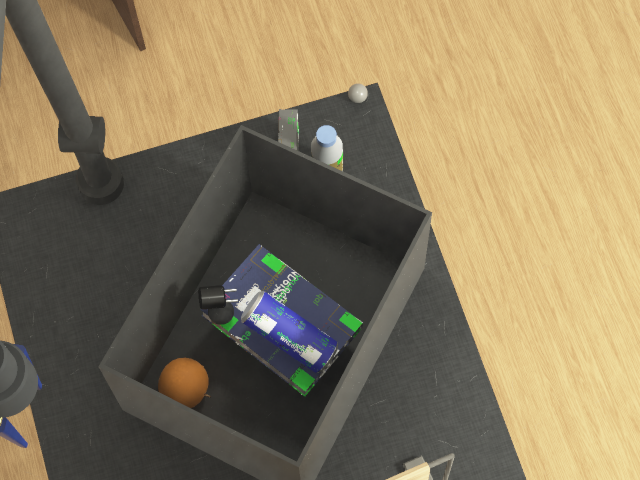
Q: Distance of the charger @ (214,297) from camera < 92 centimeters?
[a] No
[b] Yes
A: a
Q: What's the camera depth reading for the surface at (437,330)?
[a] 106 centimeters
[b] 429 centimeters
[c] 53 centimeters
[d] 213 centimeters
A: d
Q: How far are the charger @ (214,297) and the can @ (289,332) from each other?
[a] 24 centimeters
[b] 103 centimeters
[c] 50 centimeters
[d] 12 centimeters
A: d
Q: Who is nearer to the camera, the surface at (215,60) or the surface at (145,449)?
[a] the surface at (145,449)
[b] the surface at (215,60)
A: a
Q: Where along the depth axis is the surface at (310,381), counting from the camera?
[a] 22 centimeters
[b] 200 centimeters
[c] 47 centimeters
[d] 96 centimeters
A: b
